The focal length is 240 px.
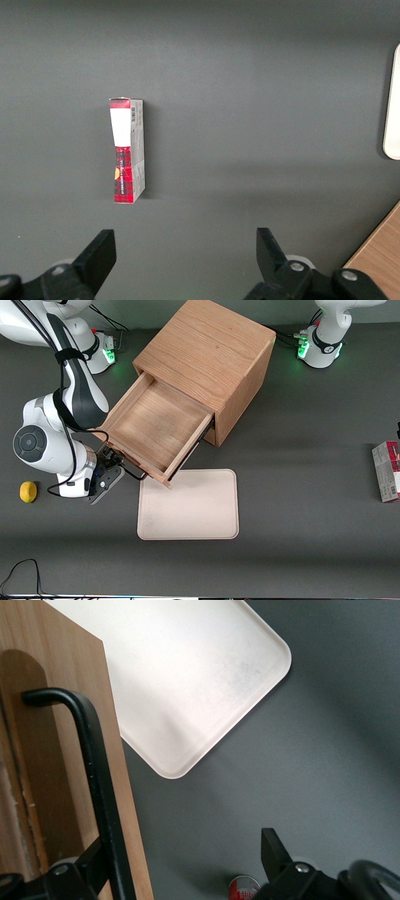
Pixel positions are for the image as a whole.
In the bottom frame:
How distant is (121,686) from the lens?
37.8cm

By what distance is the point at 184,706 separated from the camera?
1.217 ft

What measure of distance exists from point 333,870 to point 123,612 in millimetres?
518

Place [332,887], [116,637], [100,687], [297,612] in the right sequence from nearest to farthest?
[332,887], [100,687], [297,612], [116,637]

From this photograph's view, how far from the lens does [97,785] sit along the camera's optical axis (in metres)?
0.117

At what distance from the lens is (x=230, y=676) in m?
0.356

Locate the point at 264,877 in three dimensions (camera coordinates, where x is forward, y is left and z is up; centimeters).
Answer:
(39.5, -10.1, -21.1)

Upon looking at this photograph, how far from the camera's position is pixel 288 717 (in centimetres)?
35.4

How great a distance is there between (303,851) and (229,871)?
12.4 cm

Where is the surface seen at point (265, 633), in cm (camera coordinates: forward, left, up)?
(34.1, -9.0, 16.7)

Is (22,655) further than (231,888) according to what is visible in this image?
No

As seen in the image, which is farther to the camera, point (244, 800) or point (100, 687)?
point (244, 800)

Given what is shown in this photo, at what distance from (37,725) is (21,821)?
0.052 metres

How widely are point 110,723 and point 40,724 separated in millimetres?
78

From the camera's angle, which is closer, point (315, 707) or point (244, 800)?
point (315, 707)

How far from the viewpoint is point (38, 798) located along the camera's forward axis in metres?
0.127

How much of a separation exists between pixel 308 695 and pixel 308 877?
0.309m

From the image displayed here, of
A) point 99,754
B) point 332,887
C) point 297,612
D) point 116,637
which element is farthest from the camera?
point 116,637

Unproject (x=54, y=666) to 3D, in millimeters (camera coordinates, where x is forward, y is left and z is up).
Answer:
(158, 98, 56)

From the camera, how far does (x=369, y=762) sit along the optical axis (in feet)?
1.146

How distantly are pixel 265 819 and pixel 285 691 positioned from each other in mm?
198

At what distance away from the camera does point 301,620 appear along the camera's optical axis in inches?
13.15

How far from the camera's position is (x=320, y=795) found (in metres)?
0.365
